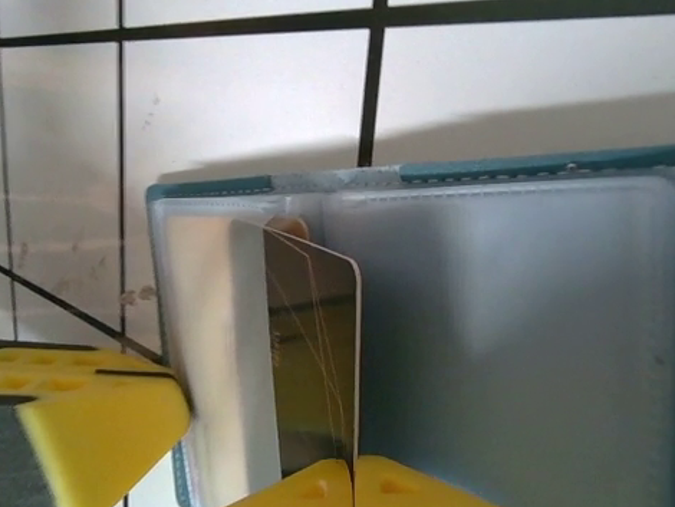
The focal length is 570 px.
Please determine whether the point at 303,98 is closer to the camera than the point at 61,290. Answer yes or no.
Answer:
Yes
Which is nearer in depth, the point at 295,230 or the point at 185,76?
Answer:
The point at 295,230 is closer.
Depth reading at the point at 394,303?
Answer:
The camera is 108 mm from the point at 394,303.
From the camera's point of view, is the point at 644,19 or the point at 227,454 farther away?
Answer:
Farther: the point at 227,454
